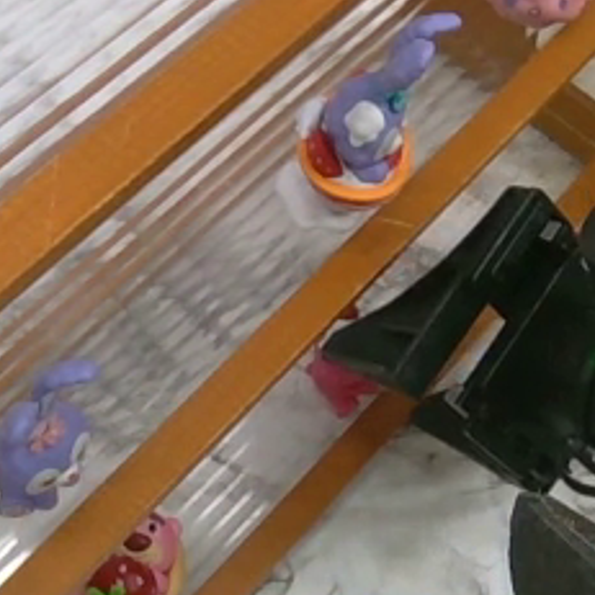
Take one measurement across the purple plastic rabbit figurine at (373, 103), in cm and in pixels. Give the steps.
Real size ≈ 5.9 cm
Opposite edges: (343, 165), (415, 19)
Size in pixels = √((415 − 343)² + (165 − 19)²) = 163 px
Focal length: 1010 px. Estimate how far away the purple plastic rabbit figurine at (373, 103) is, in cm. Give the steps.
Distance from the camera = focal length × real size / size in pixels = 1010 × 5.9 / 163 = 36.6 cm
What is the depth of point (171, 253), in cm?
59.4
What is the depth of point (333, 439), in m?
0.563
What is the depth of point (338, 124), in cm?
38.1
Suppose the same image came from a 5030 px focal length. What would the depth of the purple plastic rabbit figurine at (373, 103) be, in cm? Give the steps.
Distance from the camera = focal length × real size / size in pixels = 5030 × 5.9 / 163 = 182.1 cm
